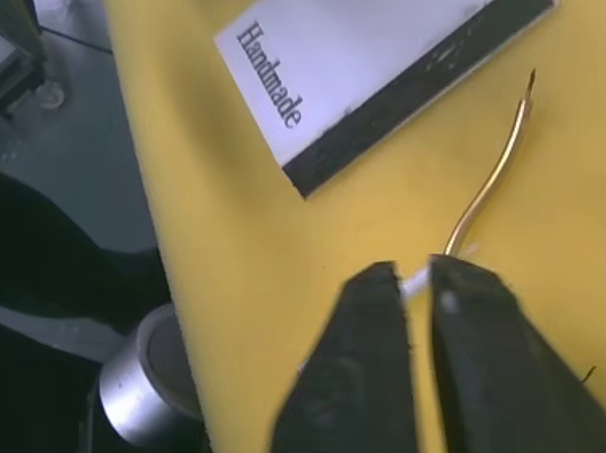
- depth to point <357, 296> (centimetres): 8.4
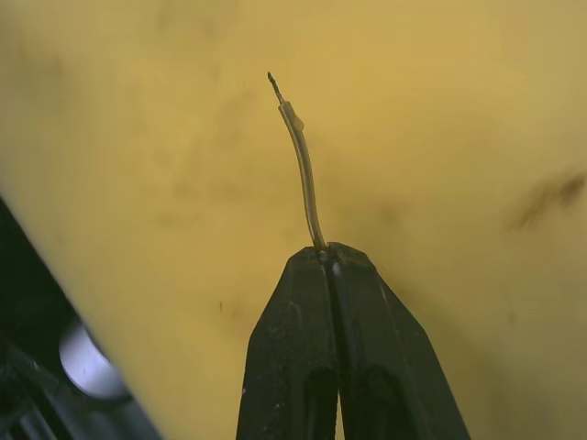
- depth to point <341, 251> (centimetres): 8.8
